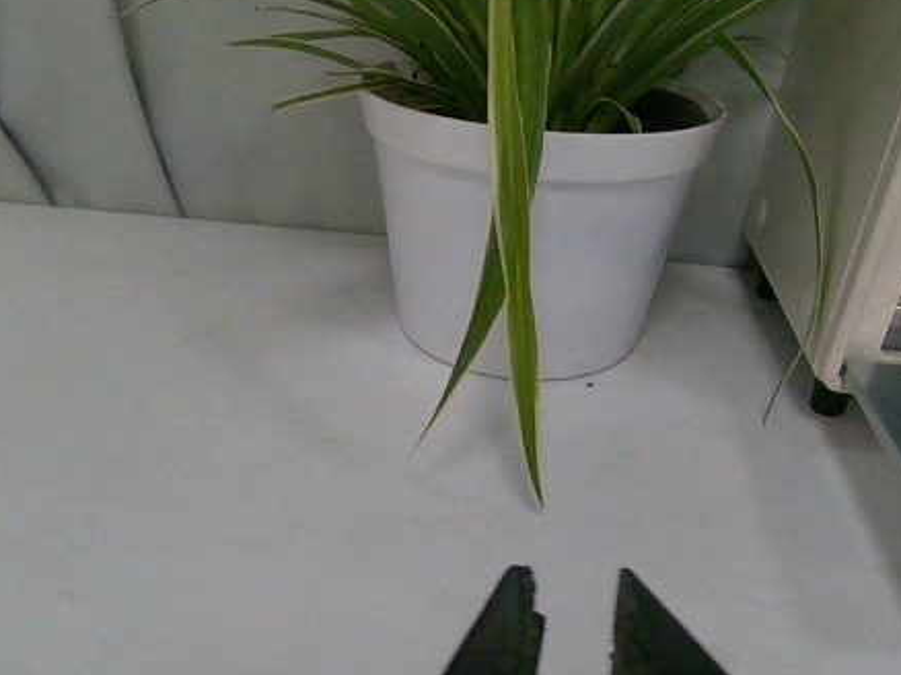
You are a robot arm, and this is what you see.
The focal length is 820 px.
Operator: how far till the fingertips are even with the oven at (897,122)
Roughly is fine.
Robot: 27 centimetres
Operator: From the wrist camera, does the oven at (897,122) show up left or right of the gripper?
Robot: right
